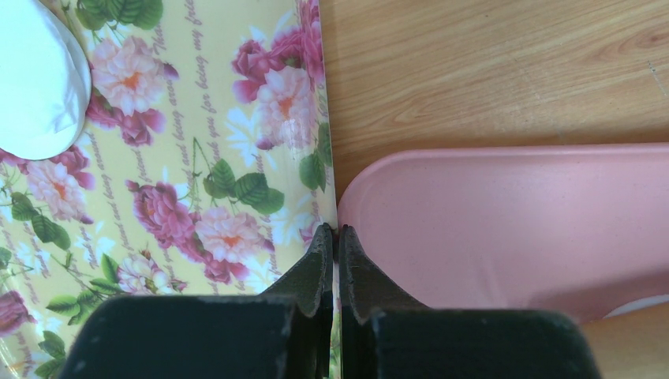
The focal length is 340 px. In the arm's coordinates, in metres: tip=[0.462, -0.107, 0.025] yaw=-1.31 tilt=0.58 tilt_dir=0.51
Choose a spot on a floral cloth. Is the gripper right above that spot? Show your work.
Floral cloth: at (177, 207)
Where the gripper would land: (339, 226)
Gap right in the picture: about -0.077 m
Gap up in the picture: about 0.005 m
Picture right, in the arm's axes = (cos(yaw), sin(yaw)) = (cos(-1.31), sin(-1.31)) = (0.258, -0.966)
Picture up, in the arm's axes = (-sin(yaw), cos(yaw)) = (0.966, 0.258)
Move = gap right * picture right + gap up * picture up = -0.077 * (0.258, -0.966) + 0.005 * (0.966, 0.258) = (-0.015, 0.076) m
Goal = tip + move = (0.462, -0.107) + (-0.015, 0.076) = (0.447, -0.031) m
Distance to move = sqrt((-0.015)^2 + 0.076^2) = 0.077 m
Lined up (within 0.02 m)? 0.077 >= 0.02, so no
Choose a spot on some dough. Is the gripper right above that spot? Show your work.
Dough: at (45, 73)
Where the gripper would land: (339, 226)
Gap right in the picture: about -0.125 m
Gap up in the picture: about 0.064 m
Picture right, in the arm's axes = (cos(yaw), sin(yaw)) = (cos(-1.31), sin(-1.31)) = (0.258, -0.966)
Picture up, in the arm's axes = (-sin(yaw), cos(yaw)) = (0.966, 0.258)
Move = gap right * picture right + gap up * picture up = -0.125 * (0.258, -0.966) + 0.064 * (0.966, 0.258) = (0.030, 0.137) m
Goal = tip + move = (0.462, -0.107) + (0.030, 0.137) = (0.492, 0.030) m
Distance to move = sqrt(0.030^2 + 0.137^2) = 0.140 m
Lined up (within 0.02 m)? 0.140 >= 0.02, so no
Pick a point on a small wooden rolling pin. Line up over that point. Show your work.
Small wooden rolling pin: at (628, 337)
Where the gripper would land: (339, 226)
Gap right in the picture: about 0.120 m
Gap up in the picture: about -0.032 m
Picture right, in the arm's axes = (cos(yaw), sin(yaw)) = (cos(-1.31), sin(-1.31)) = (0.258, -0.966)
Picture up, in the arm's axes = (-sin(yaw), cos(yaw)) = (0.966, 0.258)
Move = gap right * picture right + gap up * picture up = 0.120 * (0.258, -0.966) + (-0.032) * (0.966, 0.258) = (0.000, -0.124) m
Goal = tip + move = (0.462, -0.107) + (0.000, -0.124) = (0.462, -0.231) m
Distance to move = sqrt(0.000^2 + (-0.124)^2) = 0.124 m
Already lined up (within 0.02 m)? 0.124 >= 0.02, so no
